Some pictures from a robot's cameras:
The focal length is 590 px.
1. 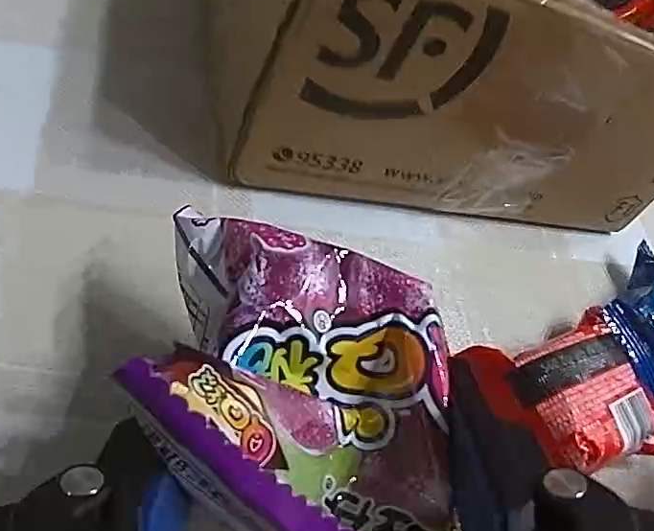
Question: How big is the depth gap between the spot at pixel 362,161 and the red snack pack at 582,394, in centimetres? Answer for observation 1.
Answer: approximately 4.1 cm

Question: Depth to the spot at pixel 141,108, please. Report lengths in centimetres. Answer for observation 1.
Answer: approximately 21.9 cm

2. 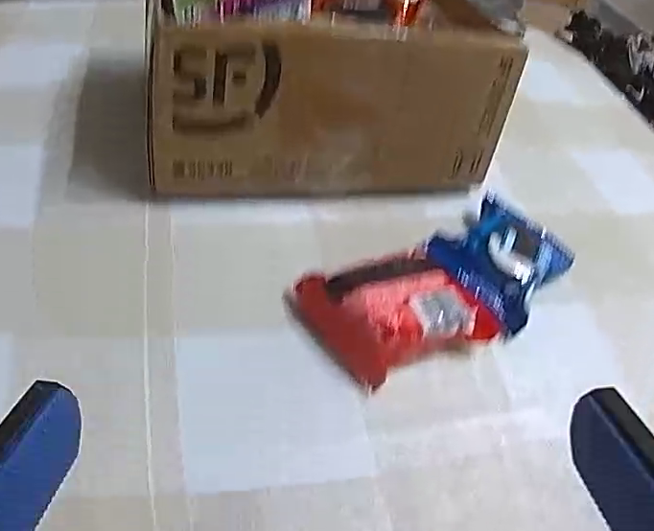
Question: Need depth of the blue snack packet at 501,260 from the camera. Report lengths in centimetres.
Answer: approximately 30.2 cm

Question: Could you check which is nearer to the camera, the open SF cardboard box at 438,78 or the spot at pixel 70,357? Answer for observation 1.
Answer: the spot at pixel 70,357

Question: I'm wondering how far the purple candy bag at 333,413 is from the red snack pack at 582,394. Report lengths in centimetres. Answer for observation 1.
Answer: approximately 10.4 cm

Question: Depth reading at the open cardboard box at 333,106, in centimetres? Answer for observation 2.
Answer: approximately 31.2 cm

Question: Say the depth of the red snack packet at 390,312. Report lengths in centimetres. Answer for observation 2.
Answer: approximately 27.5 cm

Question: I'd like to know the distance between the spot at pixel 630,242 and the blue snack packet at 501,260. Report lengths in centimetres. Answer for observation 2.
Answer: approximately 13.7 cm

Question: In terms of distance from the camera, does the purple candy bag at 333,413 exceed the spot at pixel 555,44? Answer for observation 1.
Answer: no

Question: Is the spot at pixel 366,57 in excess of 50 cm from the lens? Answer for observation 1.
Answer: no

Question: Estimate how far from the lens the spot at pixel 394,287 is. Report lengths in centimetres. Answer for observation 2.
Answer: approximately 28.6 cm

